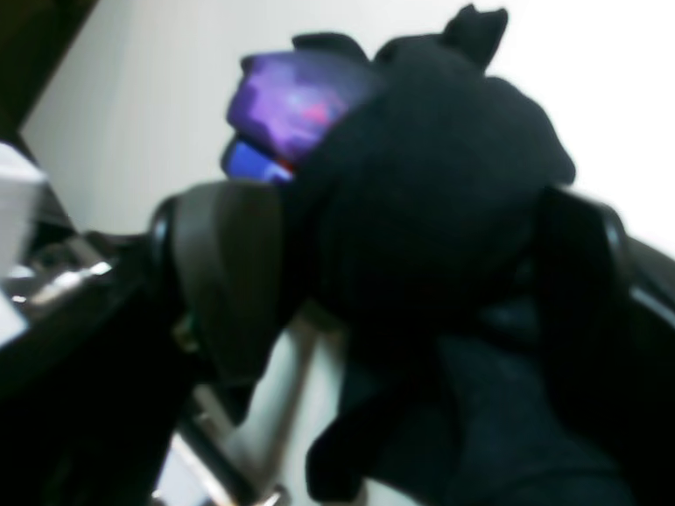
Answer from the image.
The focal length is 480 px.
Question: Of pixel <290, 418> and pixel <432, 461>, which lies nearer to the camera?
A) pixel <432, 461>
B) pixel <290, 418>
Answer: A

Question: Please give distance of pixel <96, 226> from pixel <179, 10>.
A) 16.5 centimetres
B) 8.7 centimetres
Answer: A

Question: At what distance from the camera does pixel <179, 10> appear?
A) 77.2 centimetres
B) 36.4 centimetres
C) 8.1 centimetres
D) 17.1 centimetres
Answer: B

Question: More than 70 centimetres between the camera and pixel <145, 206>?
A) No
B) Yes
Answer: A

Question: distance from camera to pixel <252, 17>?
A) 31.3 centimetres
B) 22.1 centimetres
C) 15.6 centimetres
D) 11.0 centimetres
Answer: A

